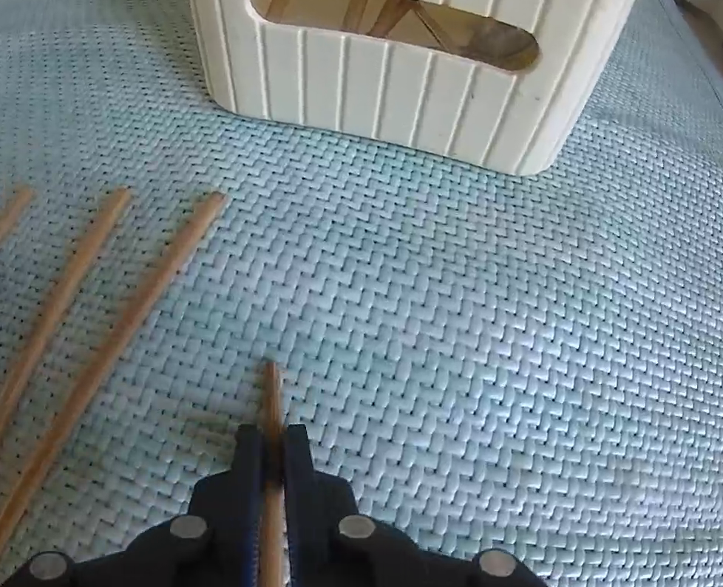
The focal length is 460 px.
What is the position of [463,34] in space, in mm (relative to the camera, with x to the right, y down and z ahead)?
(37, -83, 128)

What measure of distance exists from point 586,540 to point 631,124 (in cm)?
22.0

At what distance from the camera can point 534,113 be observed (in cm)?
14.9

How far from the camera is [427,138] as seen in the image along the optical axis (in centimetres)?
17.2

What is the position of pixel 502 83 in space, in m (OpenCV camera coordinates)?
(0.052, -0.072, 0.142)

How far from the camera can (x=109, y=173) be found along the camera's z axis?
0.161 m

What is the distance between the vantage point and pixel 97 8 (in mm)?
228

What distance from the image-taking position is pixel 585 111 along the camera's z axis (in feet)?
0.707

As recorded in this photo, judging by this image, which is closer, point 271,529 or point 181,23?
point 271,529

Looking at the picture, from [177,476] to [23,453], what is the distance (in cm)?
5.4

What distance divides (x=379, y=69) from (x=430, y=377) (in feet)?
0.347

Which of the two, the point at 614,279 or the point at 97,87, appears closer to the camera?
the point at 614,279

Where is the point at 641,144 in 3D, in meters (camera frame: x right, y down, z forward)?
(0.162, -0.084, 0.212)

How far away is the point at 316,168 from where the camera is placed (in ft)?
0.560

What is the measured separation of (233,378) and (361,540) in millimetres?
73

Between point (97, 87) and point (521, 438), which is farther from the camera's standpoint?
point (97, 87)

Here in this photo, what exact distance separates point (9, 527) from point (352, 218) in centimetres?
15.7

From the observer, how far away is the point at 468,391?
0.138 m

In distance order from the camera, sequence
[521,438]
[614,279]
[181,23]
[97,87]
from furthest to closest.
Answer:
1. [181,23]
2. [97,87]
3. [614,279]
4. [521,438]

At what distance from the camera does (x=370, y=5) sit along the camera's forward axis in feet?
0.413

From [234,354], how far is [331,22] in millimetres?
115

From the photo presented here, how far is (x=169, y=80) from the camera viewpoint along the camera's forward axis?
19.2 cm

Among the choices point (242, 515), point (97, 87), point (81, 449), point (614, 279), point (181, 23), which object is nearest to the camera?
point (242, 515)
